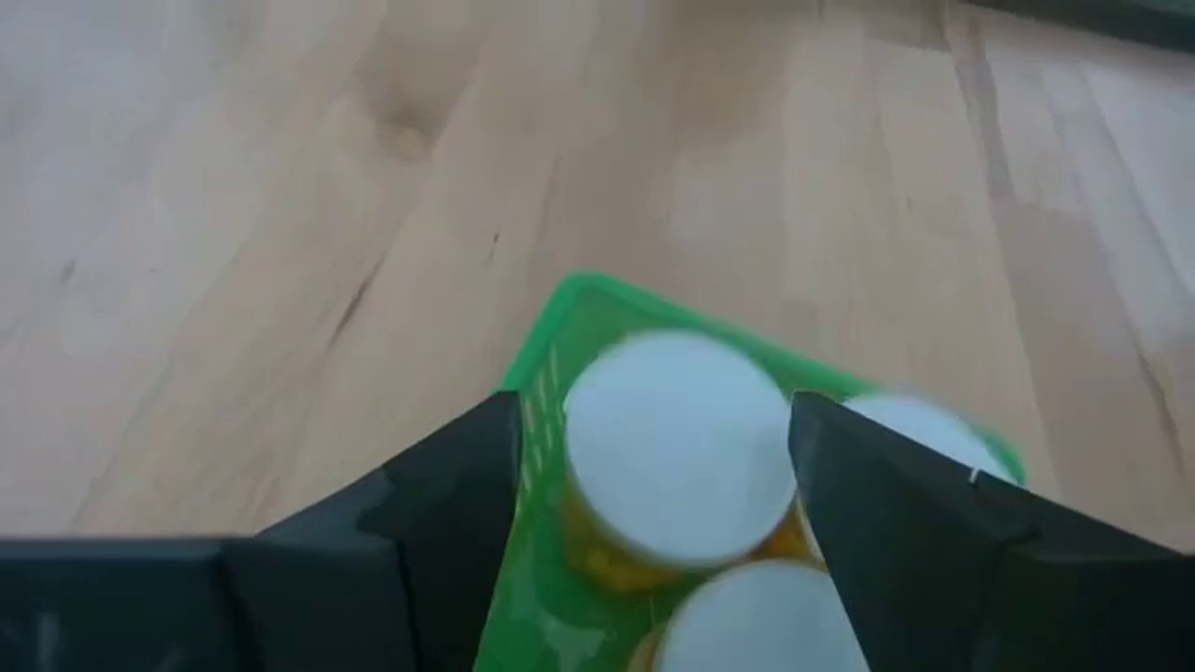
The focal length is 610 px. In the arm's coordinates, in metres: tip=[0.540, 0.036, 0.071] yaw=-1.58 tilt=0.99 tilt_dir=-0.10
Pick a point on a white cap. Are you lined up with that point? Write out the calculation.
White cap: at (674, 404)
Where the gripper would land if lowered vertically: (650, 443)
Error right in the picture ≈ 0.005 m
Error up in the picture ≈ 0.009 m
Picture right, in the arm's axes = (cos(yaw), sin(yaw)) = (cos(-1.58), sin(-1.58)) = (-0.009, -1.000)
Picture up, in the arm's axes = (-sin(yaw), cos(yaw)) = (1.000, -0.009)
Move = error right * picture right + error up * picture up = 0.005 * (-0.009, -1.000) + 0.009 * (1.000, -0.009) = (0.009, -0.005) m
Target = tip + move = (0.540, 0.036) + (0.009, -0.005) = (0.549, 0.031) m
Length of the move = sqrt(0.009^2 + (-0.005)^2) = 0.010 m
Lined up (within 0.02 m)? 0.010 < 0.02, so yes
